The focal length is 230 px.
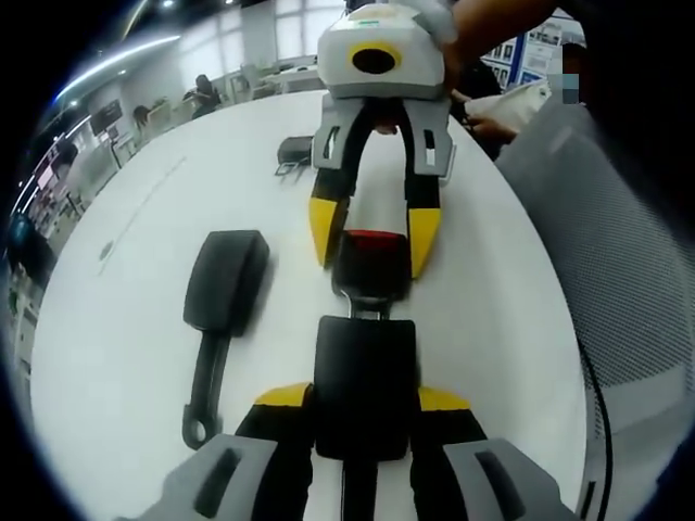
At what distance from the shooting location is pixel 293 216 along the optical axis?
0.652 feet

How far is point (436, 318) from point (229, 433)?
6.07 inches

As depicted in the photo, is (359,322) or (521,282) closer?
(359,322)

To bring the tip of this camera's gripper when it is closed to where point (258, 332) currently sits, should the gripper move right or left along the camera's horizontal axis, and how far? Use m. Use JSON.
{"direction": "left", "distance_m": 0.069}

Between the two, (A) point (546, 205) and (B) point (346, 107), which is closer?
(B) point (346, 107)

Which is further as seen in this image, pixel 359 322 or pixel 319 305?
pixel 319 305

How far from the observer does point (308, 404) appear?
3.56 inches

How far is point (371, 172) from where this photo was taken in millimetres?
241

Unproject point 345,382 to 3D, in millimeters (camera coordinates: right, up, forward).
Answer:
(-5, -45, 96)

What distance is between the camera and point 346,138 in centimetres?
14.6

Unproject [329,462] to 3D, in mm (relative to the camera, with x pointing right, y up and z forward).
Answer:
(-16, -100, 99)

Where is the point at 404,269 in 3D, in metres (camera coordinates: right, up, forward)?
(0.030, 0.008, 0.149)

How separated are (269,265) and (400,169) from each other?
18.4cm

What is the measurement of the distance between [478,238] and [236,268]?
0.200 metres

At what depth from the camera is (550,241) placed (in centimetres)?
19.4

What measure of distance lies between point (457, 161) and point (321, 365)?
1.022 feet

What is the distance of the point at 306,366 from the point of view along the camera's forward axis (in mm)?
130

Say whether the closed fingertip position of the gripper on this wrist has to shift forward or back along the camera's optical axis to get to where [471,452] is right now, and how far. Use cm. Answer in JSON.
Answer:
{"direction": "back", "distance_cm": 6.3}

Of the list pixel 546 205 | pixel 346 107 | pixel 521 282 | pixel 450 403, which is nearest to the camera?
pixel 450 403

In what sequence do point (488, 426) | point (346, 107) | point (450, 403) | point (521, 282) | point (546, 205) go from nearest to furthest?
point (450, 403), point (488, 426), point (346, 107), point (521, 282), point (546, 205)

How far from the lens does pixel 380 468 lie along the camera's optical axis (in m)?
0.097

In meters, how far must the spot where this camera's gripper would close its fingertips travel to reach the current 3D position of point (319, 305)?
0.063

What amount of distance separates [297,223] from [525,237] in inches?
9.08

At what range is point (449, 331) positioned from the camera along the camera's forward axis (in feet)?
0.470

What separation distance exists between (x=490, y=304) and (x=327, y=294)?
0.397ft

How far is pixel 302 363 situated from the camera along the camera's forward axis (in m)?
0.131

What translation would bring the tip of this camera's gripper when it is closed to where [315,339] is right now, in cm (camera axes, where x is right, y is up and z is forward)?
(-3.0, 2.3, 2.4)
